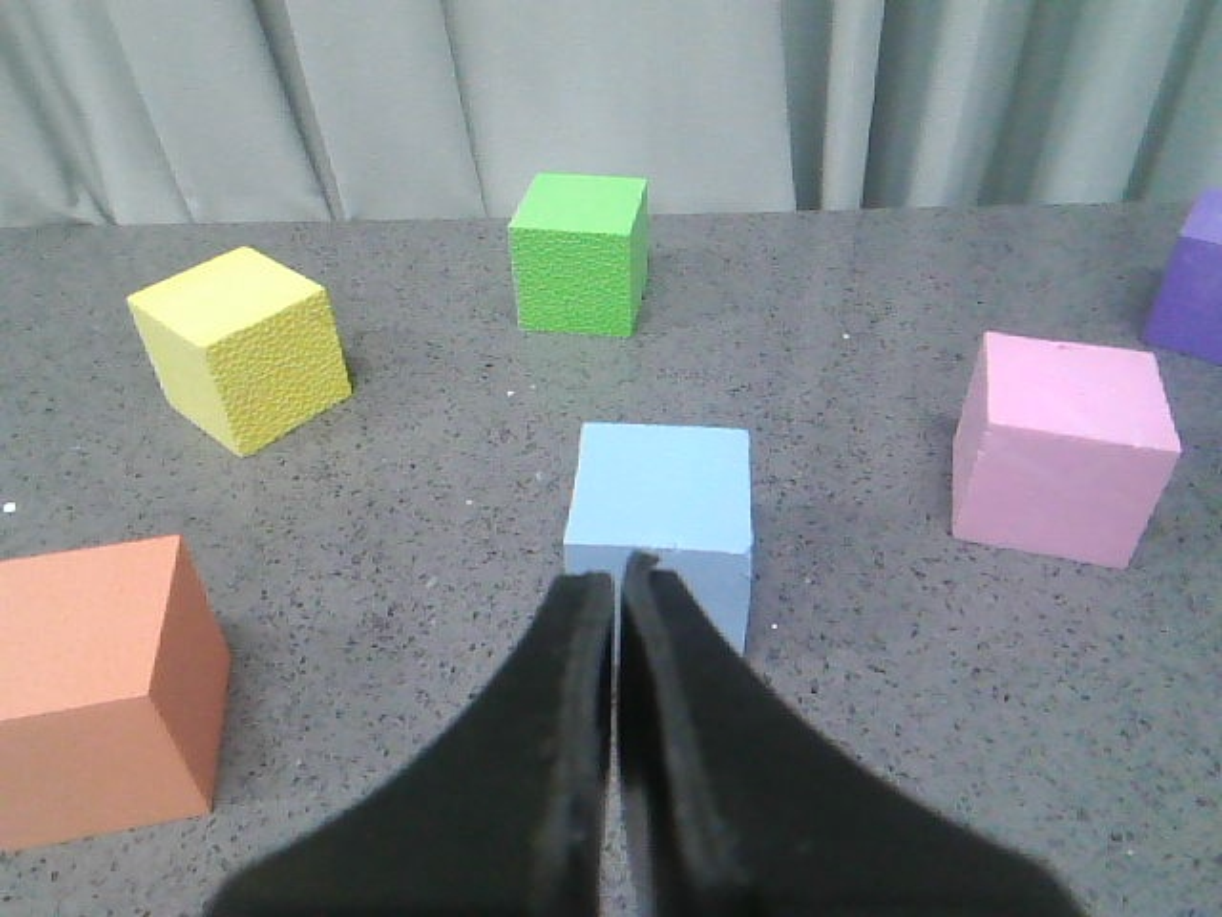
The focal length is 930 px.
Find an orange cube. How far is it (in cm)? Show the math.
Position in the image: (111, 640)
Endpoints: (114, 545), (114, 830)
Size in the image = 830 − 545 = 285 px
Physical size ≈ 8.4 cm
Depth = focal length × physical size / size in the image = 930 × 8.4 / 285 = 27.4 cm
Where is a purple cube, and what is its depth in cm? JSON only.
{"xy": [1186, 319], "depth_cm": 45.2}
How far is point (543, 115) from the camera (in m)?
0.563
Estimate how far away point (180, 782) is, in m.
0.278
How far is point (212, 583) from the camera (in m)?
0.362
